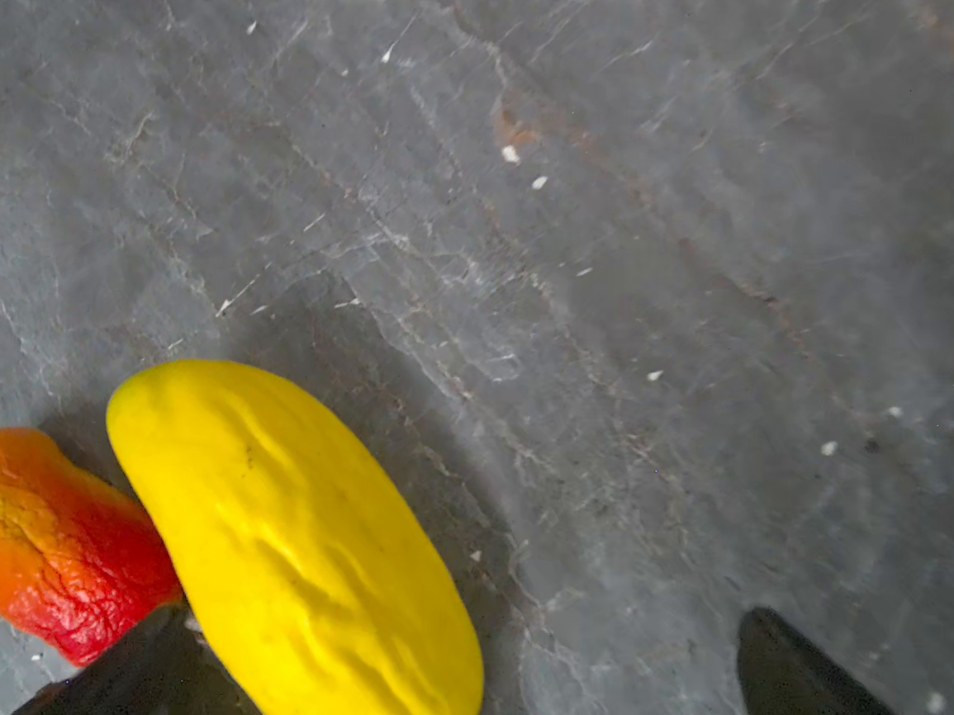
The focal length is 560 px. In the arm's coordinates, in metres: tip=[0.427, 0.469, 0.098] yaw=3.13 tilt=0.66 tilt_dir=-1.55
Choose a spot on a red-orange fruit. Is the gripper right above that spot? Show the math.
Red-orange fruit: at (42, 549)
Where the gripper would land: (475, 534)
Error right in the image ~ -0.120 m
Error up in the image ~ 0.001 m
Image right, in the arm's axes = (cos(yaw), sin(yaw)) = (cos(3.13), sin(3.13)) = (-1.000, 0.012)
Image up, in the arm's axes = (-sin(yaw), cos(yaw)) = (-0.012, -1.000)
Move = error right * image right + error up * image up = -0.120 * (-1.000, 0.012) + 0.001 * (-0.012, -1.000) = (0.120, -0.002) m
Goal = tip + move = (0.427, 0.469) + (0.120, -0.002) = (0.547, 0.467) m
Distance to move = sqrt(0.120**2 + (-0.002)**2) = 0.120 m
Lined up (within 0.02 m)? 0.120 >= 0.02, so no
